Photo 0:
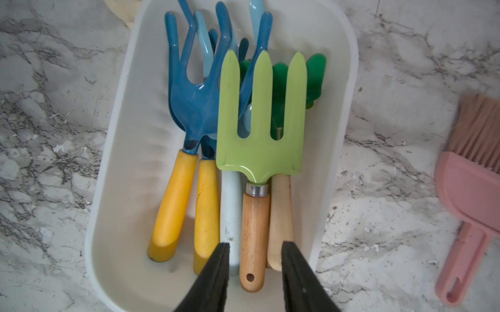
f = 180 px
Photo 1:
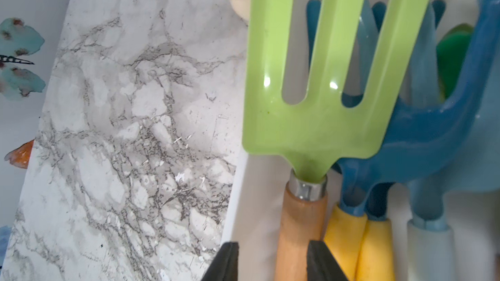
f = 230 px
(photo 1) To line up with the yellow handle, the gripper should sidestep right.
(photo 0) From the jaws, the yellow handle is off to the left as seen in the photo.
